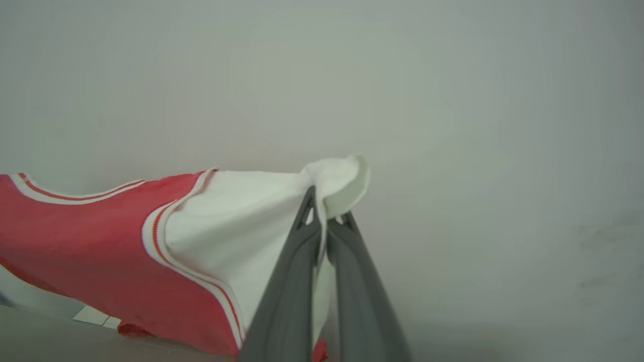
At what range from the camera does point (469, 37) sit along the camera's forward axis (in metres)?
0.231

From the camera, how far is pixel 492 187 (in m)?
0.288

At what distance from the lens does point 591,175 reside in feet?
0.877

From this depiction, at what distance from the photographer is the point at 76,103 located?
303 millimetres

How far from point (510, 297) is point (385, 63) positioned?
0.383m

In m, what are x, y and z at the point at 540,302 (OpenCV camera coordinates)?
(0.333, 0.190, 0.353)

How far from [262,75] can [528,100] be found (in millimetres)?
282

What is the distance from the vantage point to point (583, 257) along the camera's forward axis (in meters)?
0.312

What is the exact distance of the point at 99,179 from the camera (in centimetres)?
34.8

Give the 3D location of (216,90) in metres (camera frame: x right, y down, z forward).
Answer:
(-0.120, -0.101, 0.278)

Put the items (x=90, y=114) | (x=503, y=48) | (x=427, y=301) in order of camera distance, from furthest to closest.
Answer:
(x=427, y=301) → (x=90, y=114) → (x=503, y=48)

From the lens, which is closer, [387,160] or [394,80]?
[394,80]

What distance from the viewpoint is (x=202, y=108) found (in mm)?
288

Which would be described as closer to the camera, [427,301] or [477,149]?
[477,149]

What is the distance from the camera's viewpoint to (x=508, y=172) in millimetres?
278

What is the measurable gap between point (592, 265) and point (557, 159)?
18.7 centimetres

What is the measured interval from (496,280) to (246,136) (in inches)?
15.78

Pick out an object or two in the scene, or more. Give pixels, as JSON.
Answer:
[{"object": "white sleeve", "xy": [241, 216]}]
